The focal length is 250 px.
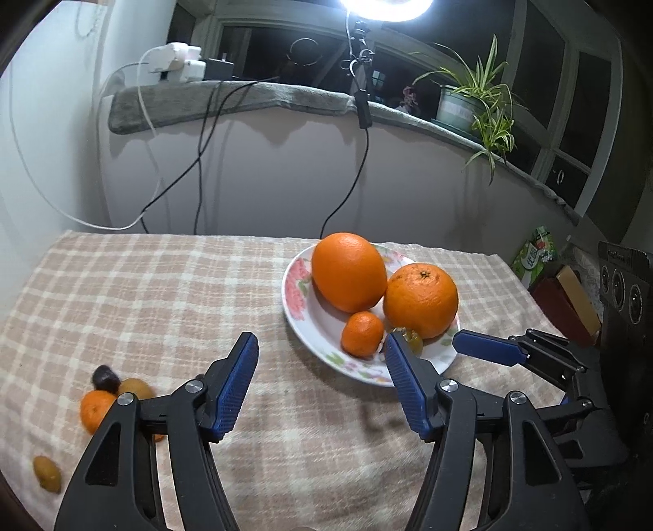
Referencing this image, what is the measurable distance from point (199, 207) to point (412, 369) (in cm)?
46.2

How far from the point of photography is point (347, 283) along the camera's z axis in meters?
0.212

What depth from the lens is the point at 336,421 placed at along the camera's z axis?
0.537 feet

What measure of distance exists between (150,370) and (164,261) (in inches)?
5.34

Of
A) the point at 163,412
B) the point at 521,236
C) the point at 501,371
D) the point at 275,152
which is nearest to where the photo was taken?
the point at 163,412

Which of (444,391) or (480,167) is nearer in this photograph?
(444,391)

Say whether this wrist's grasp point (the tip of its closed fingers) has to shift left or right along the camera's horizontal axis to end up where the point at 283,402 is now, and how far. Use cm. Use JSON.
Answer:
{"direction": "left", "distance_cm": 2.8}

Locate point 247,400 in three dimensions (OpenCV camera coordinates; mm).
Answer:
(-55, 96, 163)

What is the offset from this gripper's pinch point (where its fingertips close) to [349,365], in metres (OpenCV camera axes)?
(0.020, 0.034, 0.042)

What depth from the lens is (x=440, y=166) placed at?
45.8 centimetres

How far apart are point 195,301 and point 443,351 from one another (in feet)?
0.780

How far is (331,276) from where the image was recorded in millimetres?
217

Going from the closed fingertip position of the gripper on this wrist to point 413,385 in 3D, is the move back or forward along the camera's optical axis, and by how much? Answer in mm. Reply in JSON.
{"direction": "back", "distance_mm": 52}

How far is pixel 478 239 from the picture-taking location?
0.622 meters

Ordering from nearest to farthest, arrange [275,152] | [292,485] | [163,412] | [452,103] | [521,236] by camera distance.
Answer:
1. [163,412]
2. [292,485]
3. [275,152]
4. [452,103]
5. [521,236]

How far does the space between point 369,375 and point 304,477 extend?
0.088 metres

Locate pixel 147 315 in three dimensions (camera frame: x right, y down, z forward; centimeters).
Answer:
(-16.3, 4.2, 19.1)

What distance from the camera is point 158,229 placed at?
43.7cm

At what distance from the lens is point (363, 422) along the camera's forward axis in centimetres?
16.6

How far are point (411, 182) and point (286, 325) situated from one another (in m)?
0.407

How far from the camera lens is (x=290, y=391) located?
0.581ft

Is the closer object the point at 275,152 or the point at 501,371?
the point at 501,371

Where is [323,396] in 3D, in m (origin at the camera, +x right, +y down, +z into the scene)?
(0.001, 0.097, 0.179)

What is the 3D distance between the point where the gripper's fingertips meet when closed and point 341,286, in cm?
8.8

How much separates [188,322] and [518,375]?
0.366 m

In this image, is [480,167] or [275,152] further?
[480,167]

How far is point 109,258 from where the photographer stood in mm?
227
